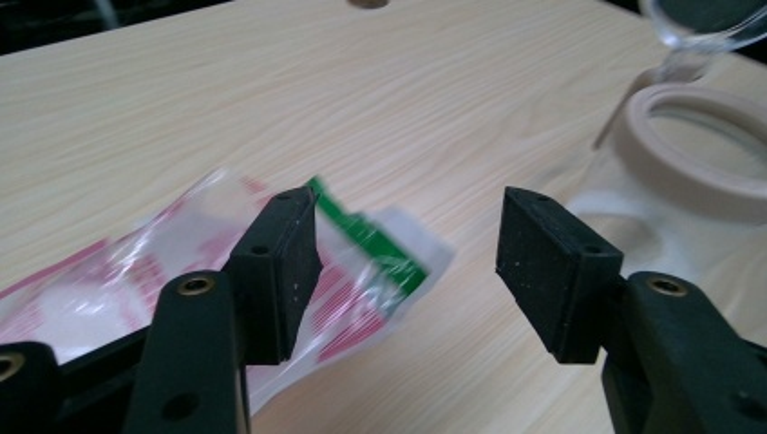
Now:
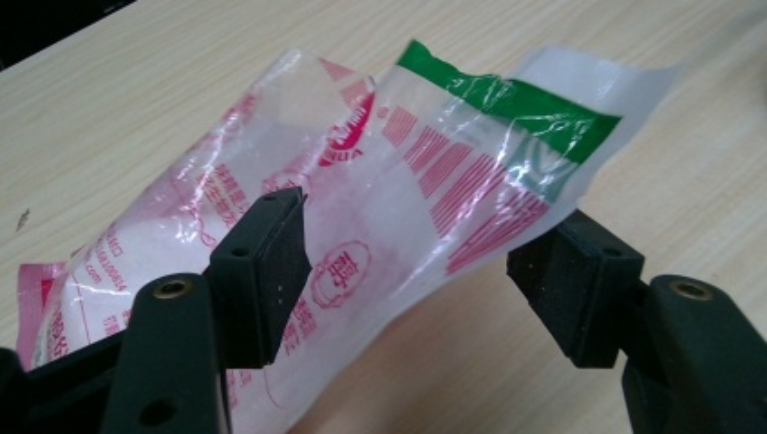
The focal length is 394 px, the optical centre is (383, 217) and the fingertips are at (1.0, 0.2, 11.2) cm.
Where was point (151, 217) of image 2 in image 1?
[76, 293]
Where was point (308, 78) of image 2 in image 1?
[229, 191]
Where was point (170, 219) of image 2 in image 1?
[95, 296]
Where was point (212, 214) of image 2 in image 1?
[134, 294]
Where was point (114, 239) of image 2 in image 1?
[38, 309]
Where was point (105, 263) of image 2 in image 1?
[25, 332]
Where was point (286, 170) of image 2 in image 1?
[203, 264]
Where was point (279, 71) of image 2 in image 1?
[205, 185]
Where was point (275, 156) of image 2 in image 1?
[195, 251]
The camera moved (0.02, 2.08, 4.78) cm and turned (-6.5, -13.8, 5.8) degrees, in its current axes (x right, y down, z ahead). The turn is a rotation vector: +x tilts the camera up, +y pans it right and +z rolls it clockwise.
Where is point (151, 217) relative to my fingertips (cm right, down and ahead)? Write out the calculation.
Match in image 1: (76, 293)
Lens distortion: small
With the camera's turn undone = (76, 293) rotated by (6.5, 13.8, -5.8) degrees = (215, 262)
Disparity in x = 215 − 151 = 64 px
Pixels from centre = 215 − 383 = -168 px
Depth = (focal length × move right − pixels from centre × move ahead) / disparity = (394 × 0.02 − (-168) × 4.78) / 64 = (7.88 − (-803.04)) / 64 = 810.92 / 64 = 12.7 cm
Right of the camera = (x − centre x) × depth / focal length = (151 − 383) × 12.7 / 394 = -7.5 cm
Down from the camera = (y − centre y) × depth / focal length = (217 − 217) × 12.7 / 394 = 0.0 cm
From the fingertips = (right, down, depth) − fingertips = (-7.5, 0.0, 12.7) − (1.0, 0.2, 11.2) = (-8.5, -0.2, 1.5) cm
If I closed now, would that point be between the fingertips? no
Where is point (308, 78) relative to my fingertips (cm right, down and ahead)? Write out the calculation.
Match in image 1: (229, 191)
Lens distortion: small
With the camera's turn undone = (229, 191) rotated by (6.5, 13.8, -5.8) degrees = (326, 159)
Disparity in y = 159 − 78 = 81 px
Pixels from centre = 159 − 217 = -58 px
Depth = (focal length × move down − pixels from centre × move ahead) / disparity = (394 × 2.08 − (-58) × 4.78) / 81 = (819.52 − (-277.24)) / 81 = 1096.76 / 81 = 13.5 cm
Right of the camera = (x − centre x) × depth / focal length = (308 − 383) × 13.5 / 394 = -2.6 cm
Down from the camera = (y − centre y) × depth / focal length = (78 − 217) × 13.5 / 394 = -4.8 cm
From the fingertips = (right, down, depth) − fingertips = (-2.6, -4.8, 13.5) − (1.0, 0.2, 11.2) = (-3.6, -5.0, 2.3) cm
If I closed now, would that point be between the fingertips? no
